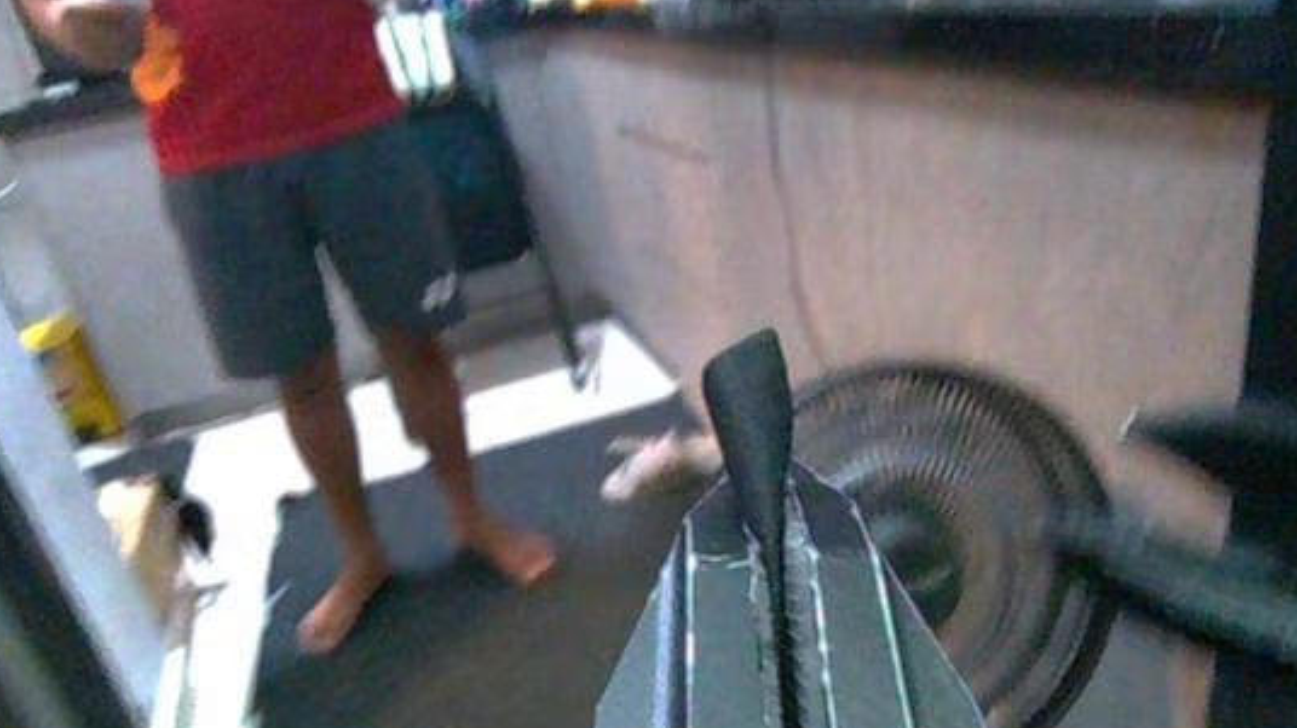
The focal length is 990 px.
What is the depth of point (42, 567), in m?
1.058
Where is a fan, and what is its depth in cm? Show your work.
Location: (959, 472)
Edges: (879, 366), (1091, 670)
Size in the image = √((1091 − 879)² + (670 − 366)²) = 371 px
Actual size ≈ 29.0 cm
Distance from the camera = focal length × actual size / size in the image = 990 × 29.0 / 371 = 77.4 cm
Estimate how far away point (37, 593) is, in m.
1.053
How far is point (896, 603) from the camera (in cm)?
8.0
